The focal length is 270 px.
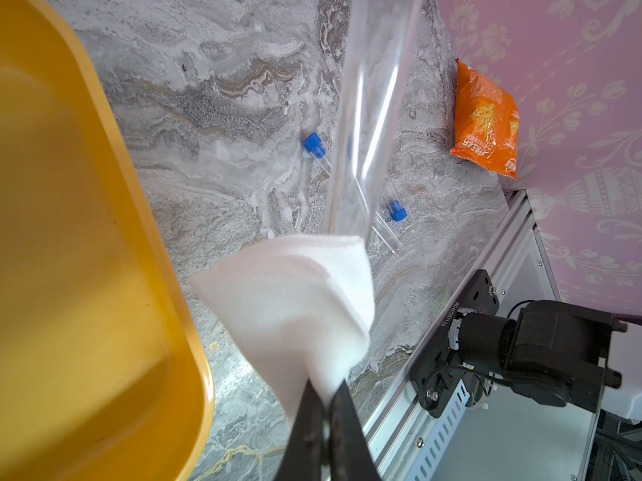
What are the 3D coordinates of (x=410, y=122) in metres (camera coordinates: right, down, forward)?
(0.113, -0.140, 0.338)

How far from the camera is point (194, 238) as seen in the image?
0.205 metres

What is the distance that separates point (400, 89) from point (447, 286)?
0.247 metres

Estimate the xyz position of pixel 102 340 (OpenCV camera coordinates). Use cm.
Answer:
(-13.6, 5.8, 17.1)

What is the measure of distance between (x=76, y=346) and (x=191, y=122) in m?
0.157

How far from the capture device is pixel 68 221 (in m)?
0.165

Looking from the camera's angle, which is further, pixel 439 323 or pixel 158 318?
pixel 439 323

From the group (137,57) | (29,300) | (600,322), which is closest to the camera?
(29,300)

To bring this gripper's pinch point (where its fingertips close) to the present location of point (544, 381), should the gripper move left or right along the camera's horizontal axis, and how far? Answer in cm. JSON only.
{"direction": "right", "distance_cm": 20.2}

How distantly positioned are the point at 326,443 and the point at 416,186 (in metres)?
0.314

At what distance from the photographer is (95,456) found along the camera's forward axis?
16.5 cm

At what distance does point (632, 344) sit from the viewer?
22.3 cm

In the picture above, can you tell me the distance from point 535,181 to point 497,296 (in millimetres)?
233

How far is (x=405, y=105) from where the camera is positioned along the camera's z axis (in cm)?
33.6

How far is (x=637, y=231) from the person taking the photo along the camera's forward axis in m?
0.423

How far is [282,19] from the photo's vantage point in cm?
25.1

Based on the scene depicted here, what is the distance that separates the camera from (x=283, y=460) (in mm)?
64

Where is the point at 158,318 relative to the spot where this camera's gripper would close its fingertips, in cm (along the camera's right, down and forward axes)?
(-11.3, 0.1, 9.1)

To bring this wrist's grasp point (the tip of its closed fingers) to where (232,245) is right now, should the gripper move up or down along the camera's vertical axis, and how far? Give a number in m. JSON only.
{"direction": "up", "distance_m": 0.045}

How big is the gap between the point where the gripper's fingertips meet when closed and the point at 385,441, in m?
0.259

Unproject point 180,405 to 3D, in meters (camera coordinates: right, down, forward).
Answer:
(-0.084, 0.093, 0.165)

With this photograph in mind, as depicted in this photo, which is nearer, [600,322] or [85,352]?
[85,352]

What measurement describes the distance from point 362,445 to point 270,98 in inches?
9.75

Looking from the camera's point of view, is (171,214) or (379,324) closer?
(171,214)

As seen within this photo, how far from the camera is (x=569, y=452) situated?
544 millimetres

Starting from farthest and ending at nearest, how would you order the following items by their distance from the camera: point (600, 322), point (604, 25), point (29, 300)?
point (604, 25) → point (600, 322) → point (29, 300)

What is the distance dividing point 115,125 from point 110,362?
0.443ft
